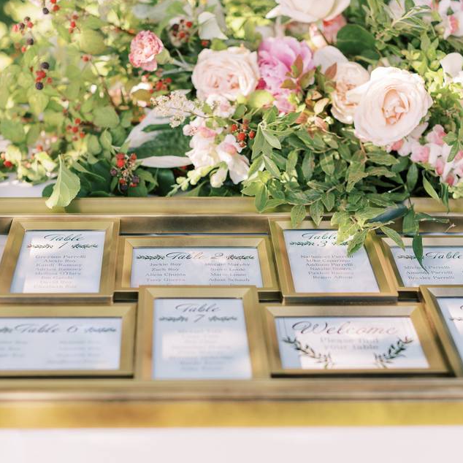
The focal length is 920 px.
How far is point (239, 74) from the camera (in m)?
1.091
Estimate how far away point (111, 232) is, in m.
1.043
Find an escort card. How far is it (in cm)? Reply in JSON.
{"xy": [44, 345], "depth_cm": 91.7}
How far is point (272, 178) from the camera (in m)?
1.071
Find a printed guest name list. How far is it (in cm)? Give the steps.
Pixel: (327, 263)
Opposite edges: (284, 239), (378, 288)
Size in pixels = sqrt((378 - 284)**2 + (288 - 239)**2) = 106 px
True size ~ 11.8 cm
Depth = focal length * true size / size in pixels = 920 * 11.8 / 106 = 102.4 cm
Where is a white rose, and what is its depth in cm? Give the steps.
Pixel: (389, 106)
Opposite edges: (358, 136), (419, 76)
Size in pixels = sqrt((419 - 358)**2 + (136 - 76)**2) = 86 px
True size ~ 9.6 cm
Depth = focal length * true size / size in pixels = 920 * 9.6 / 86 = 102.7 cm
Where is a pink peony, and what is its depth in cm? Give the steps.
Pixel: (281, 66)
Opposite edges: (277, 106), (285, 36)
Size in pixels = sqrt((285 - 277)**2 + (106 - 36)**2) = 70 px
True size ~ 8.4 cm
Depth = focal length * true size / size in pixels = 920 * 8.4 / 70 = 110.4 cm
